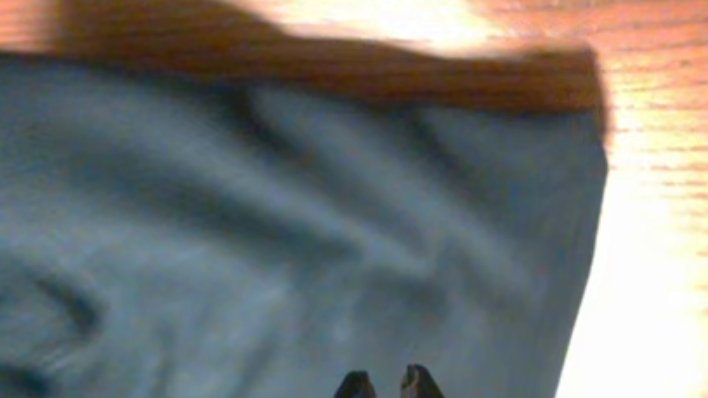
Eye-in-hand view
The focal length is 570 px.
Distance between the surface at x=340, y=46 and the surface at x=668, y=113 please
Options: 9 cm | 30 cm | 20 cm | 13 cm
9 cm
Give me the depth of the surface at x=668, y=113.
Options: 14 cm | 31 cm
14 cm
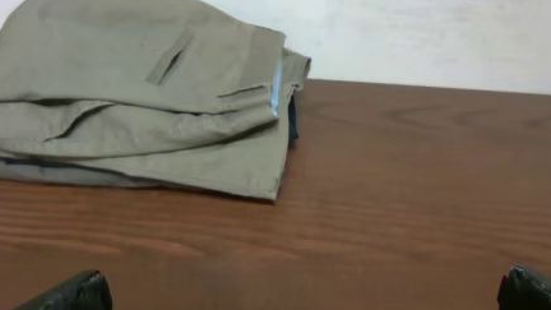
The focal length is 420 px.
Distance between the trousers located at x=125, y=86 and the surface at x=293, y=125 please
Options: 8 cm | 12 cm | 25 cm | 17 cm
17 cm
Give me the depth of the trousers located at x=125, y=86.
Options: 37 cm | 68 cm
37 cm
